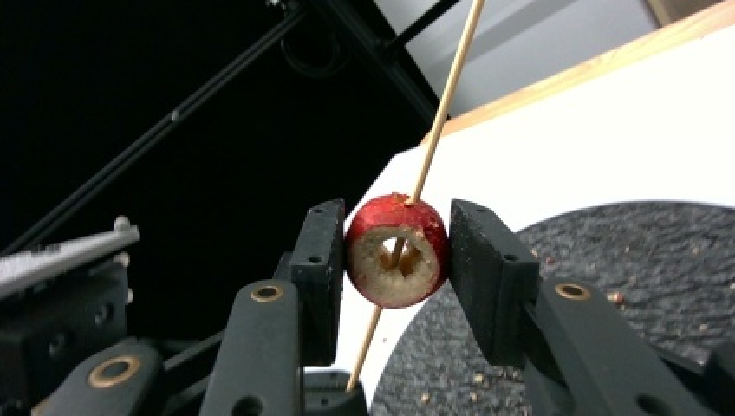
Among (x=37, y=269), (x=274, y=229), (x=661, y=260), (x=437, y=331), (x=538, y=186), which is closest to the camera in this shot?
(x=37, y=269)

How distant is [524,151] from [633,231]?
0.592ft

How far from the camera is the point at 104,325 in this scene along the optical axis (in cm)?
15.2

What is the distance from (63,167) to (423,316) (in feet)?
3.561

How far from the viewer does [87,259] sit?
0.472 feet

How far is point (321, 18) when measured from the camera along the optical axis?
1339 mm

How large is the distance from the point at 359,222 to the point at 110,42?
125.6 cm

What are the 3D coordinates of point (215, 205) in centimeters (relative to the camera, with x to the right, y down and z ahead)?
(-46.2, -0.7, 115.3)

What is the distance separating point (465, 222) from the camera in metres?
0.090

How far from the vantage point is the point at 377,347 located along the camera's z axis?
0.958 feet

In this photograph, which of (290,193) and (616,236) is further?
(290,193)

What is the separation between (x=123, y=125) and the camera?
40.25 inches

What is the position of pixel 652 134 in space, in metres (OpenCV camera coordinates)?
(0.188, -0.048, 0.246)

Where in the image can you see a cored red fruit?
[397, 252]

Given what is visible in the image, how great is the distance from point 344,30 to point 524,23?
0.632 metres

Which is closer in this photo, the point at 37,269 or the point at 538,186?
the point at 37,269

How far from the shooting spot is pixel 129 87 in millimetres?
1038

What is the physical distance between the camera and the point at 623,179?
236 mm
